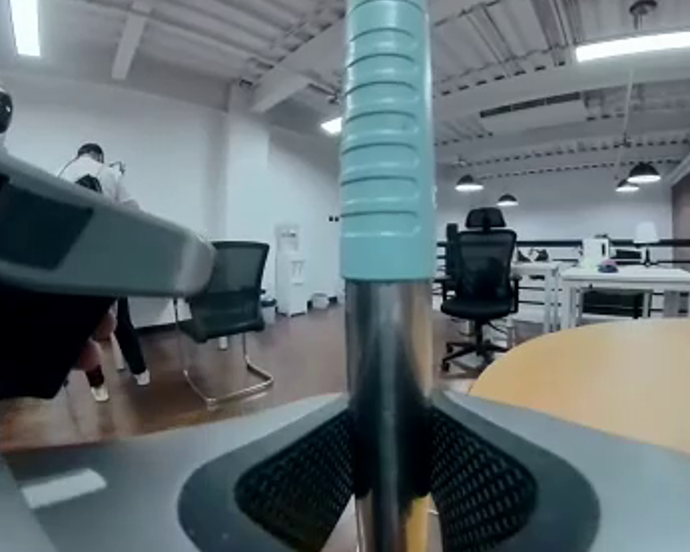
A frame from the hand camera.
Q1. What's the range from the camera to point <493, 96> in m? Digits only.
A1. 2.86

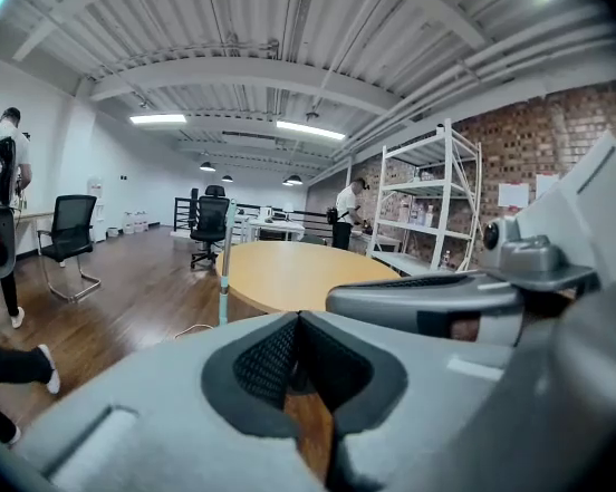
Q2. What's the range from the camera to point <215, 209> in m? Digits only.
A2. 2.40

